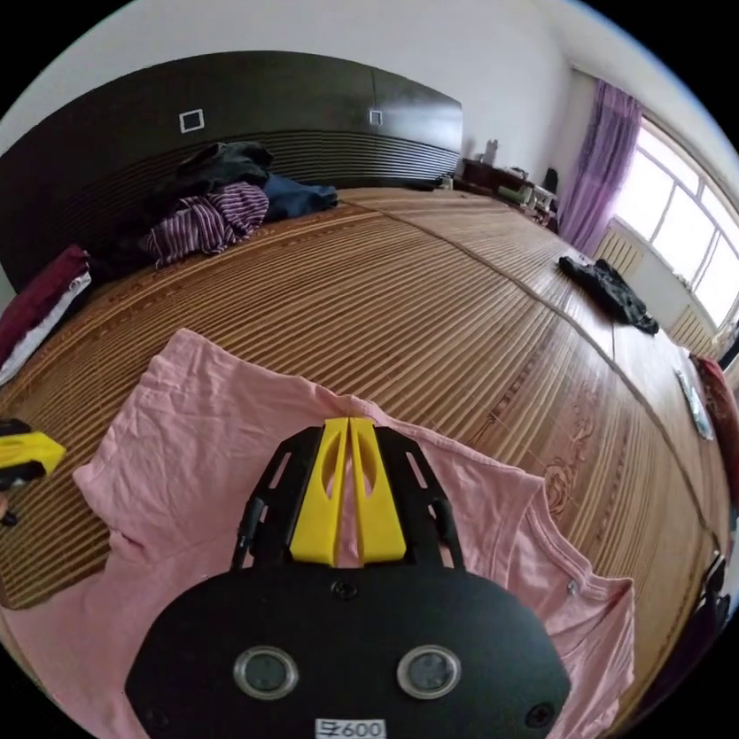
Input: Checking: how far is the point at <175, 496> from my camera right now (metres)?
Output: 0.193 metres
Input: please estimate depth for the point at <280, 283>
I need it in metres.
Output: 0.466 metres
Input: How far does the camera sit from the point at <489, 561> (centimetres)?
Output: 20.5 centimetres
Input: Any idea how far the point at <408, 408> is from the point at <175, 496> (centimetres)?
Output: 29.8 centimetres
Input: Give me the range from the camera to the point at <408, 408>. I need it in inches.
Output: 12.6 inches
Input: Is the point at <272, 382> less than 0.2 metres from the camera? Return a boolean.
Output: False
